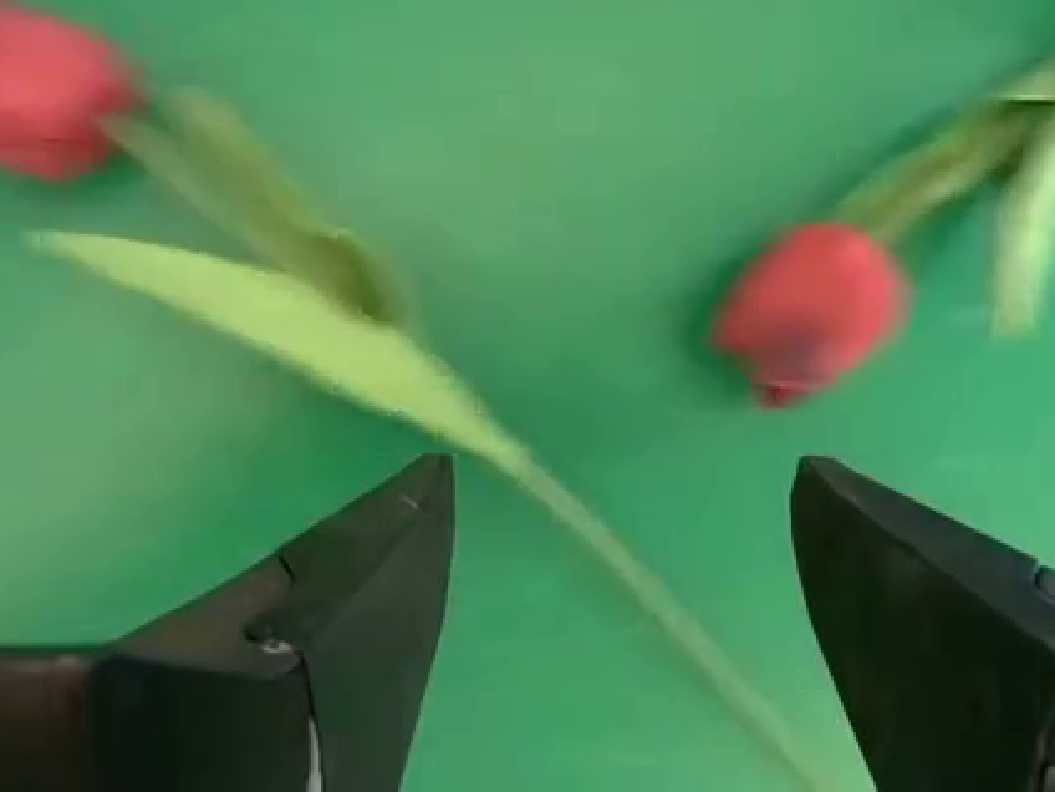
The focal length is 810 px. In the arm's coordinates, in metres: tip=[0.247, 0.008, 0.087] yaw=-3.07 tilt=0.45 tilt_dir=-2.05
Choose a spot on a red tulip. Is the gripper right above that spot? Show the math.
Red tulip: pixel (8, 80)
Where the gripper would land: (481, 444)
Offset right in the picture ≈ -0.097 m
Offset up in the picture ≈ 0.074 m
Picture right, in the arm's axes = (cos(yaw), sin(yaw)) = (cos(-3.07), sin(-3.07)) = (-0.997, -0.072)
Picture up, in the arm's axes = (-sin(yaw), cos(yaw)) = (0.072, -0.997)
Move = offset right × picture right + offset up × picture up = -0.097 × (-0.997, -0.072) + 0.074 × (0.072, -0.997) = (0.102, -0.067) m
Goal = tip + move = (0.247, 0.008) + (0.102, -0.067) = (0.349, -0.059) m
Length of the move = √(0.102² + (-0.067)²) = 0.122 m
Lined up (within 0.02 m)? 0.122 ≥ 0.02, so no
